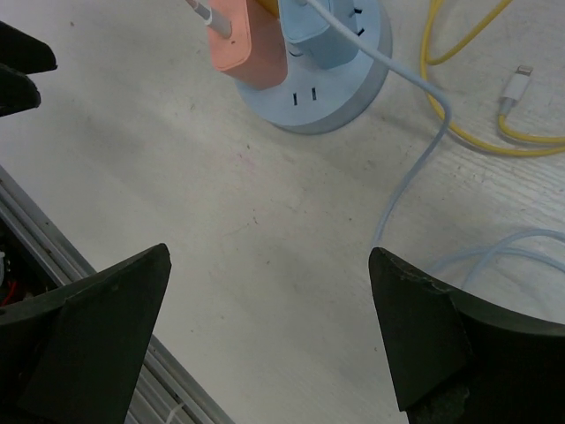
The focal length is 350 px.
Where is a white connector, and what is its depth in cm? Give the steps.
Pixel: (518, 83)
Endpoints: (502, 115), (526, 66)
Size in the image = sqrt((526 - 502)^2 + (115 - 66)^2) = 55 px
Real size: about 2.8 cm
Distance from the camera = focal length * real size / size in the image = 350 * 2.8 / 55 = 17.8 cm
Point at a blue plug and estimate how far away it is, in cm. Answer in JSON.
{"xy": [306, 31], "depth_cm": 16.3}
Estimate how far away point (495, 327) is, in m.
0.067
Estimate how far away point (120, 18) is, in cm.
32.7
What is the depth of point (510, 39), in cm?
18.2
